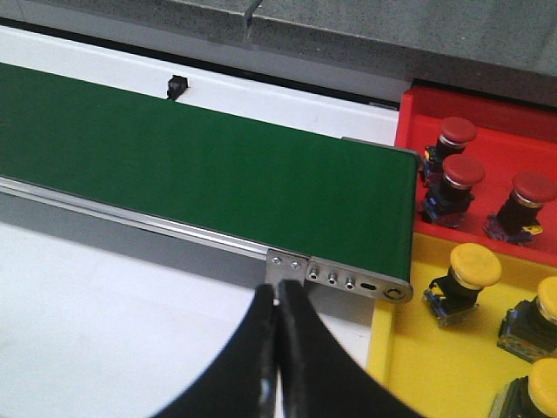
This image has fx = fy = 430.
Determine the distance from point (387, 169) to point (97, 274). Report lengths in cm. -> 28.2 centimeters
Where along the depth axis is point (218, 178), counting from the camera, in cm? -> 38.0 centimeters
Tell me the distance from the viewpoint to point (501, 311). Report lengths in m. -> 0.384 meters
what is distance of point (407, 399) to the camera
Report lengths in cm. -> 32.8 centimeters
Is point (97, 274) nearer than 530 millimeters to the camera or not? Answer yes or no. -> Yes
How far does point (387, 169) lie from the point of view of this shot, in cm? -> 40.0 centimeters
